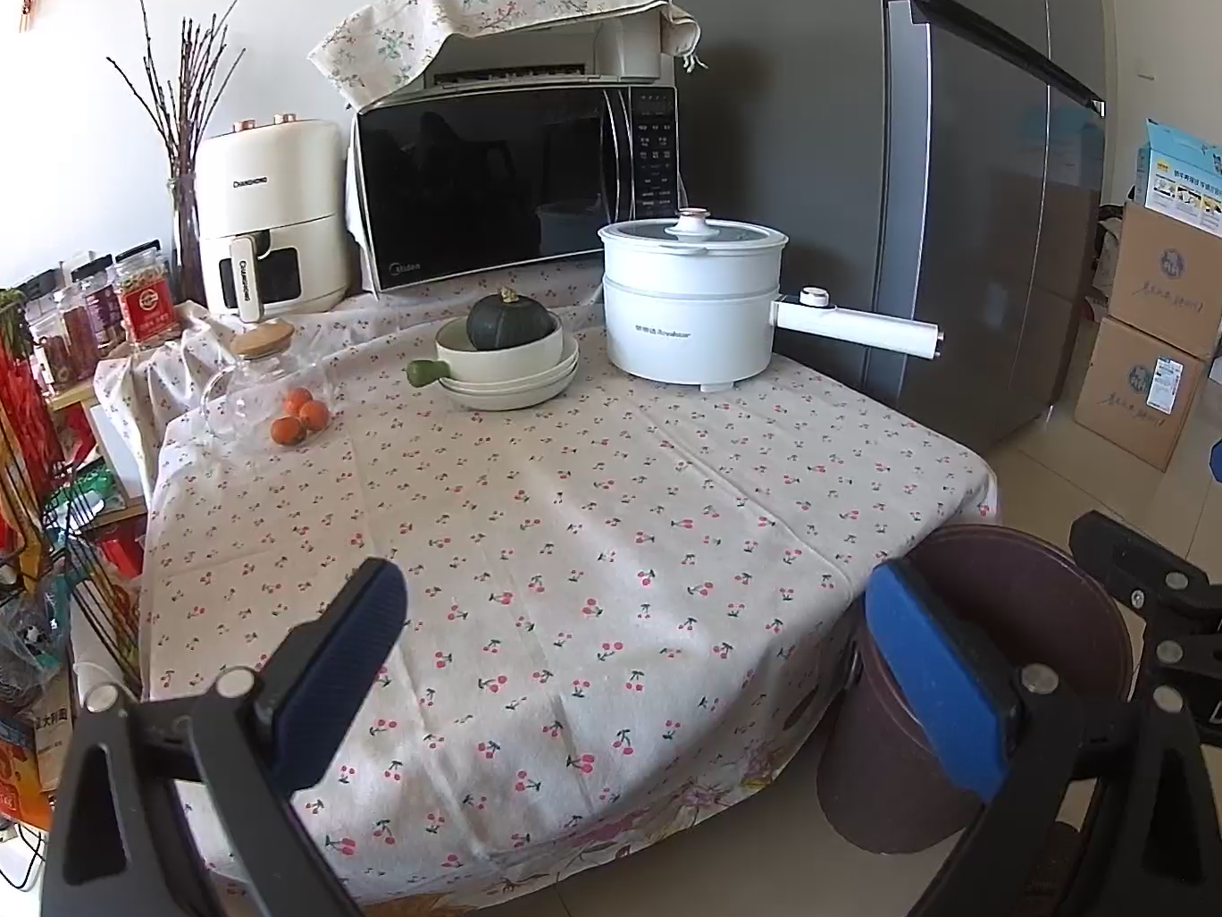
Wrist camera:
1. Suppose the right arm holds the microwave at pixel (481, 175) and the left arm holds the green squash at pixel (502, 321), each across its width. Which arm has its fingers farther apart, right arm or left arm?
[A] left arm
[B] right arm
B
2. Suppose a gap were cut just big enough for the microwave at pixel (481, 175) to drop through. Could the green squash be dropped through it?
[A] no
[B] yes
B
